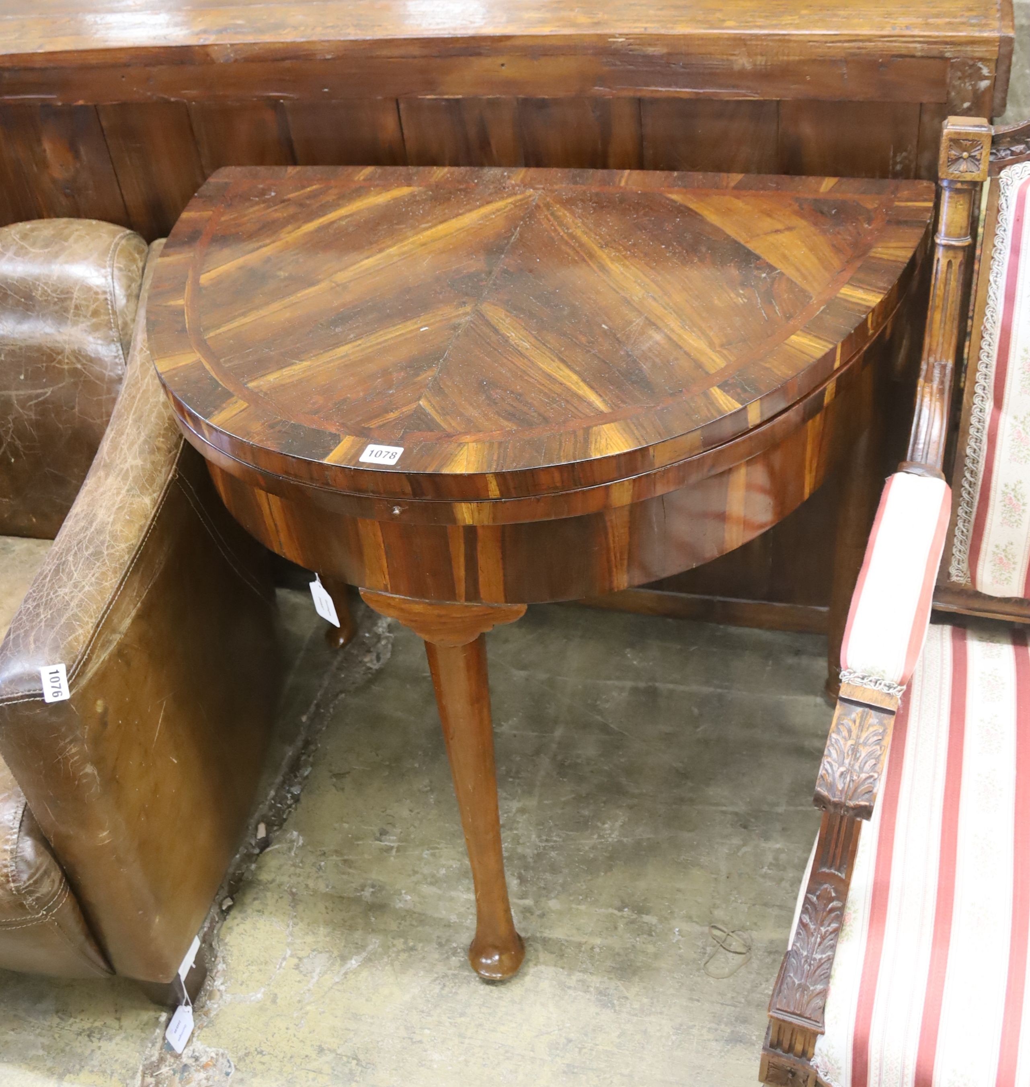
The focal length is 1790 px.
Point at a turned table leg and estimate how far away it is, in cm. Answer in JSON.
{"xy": [469, 757], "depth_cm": 199.6}
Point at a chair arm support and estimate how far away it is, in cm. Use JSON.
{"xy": [812, 953], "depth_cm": 165.2}
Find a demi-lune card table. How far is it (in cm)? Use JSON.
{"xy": [523, 390], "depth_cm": 174.2}
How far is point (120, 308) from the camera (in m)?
2.25
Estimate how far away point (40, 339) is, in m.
2.27
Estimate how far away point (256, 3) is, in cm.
226.0
